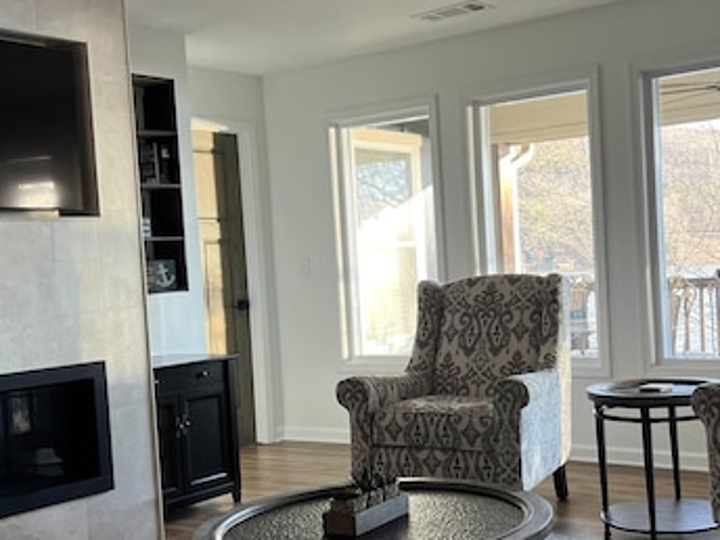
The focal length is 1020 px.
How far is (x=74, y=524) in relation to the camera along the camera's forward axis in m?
4.05

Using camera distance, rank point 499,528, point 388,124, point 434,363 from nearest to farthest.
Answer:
1. point 499,528
2. point 434,363
3. point 388,124

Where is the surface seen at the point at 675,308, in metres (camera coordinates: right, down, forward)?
(1.64, 0.20, 5.17)

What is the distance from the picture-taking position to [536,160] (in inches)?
223

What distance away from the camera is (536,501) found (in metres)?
2.73

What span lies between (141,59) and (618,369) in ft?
9.68

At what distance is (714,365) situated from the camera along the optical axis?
16.3 ft

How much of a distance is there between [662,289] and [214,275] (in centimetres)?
294

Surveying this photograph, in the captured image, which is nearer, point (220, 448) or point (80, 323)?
point (80, 323)

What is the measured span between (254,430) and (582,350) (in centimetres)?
240

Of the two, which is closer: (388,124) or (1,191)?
(1,191)

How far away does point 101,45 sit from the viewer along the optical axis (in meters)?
4.27

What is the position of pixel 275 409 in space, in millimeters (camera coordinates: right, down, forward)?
(-559, 929, 6826)

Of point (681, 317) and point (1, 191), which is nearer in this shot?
point (1, 191)

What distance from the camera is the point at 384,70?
6.22 metres

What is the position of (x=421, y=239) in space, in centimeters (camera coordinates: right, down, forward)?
(39, -19, 631)

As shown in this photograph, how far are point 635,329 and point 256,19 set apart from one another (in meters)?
2.52

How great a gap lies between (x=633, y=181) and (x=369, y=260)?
6.44 feet

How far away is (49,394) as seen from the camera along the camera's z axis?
4.07 m

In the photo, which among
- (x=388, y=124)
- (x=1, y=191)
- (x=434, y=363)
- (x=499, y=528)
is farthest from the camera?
(x=388, y=124)

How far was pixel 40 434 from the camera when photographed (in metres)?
4.04

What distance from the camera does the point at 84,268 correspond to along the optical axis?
4148 millimetres

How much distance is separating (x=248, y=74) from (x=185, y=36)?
1105 mm
